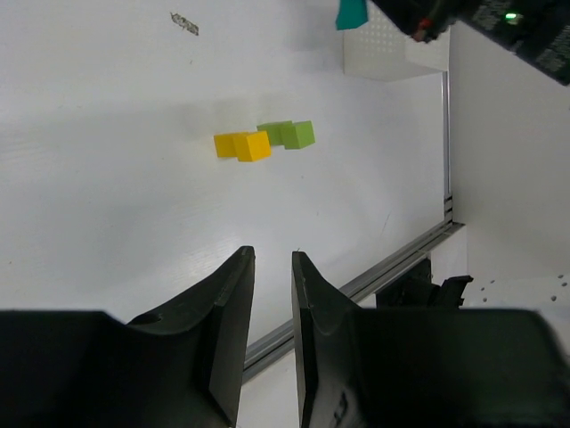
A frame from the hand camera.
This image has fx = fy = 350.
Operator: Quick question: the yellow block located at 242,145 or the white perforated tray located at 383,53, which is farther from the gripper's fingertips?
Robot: white perforated tray
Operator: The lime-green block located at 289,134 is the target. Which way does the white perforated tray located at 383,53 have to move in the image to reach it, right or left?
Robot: left
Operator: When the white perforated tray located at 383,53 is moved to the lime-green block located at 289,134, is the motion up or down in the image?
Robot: down
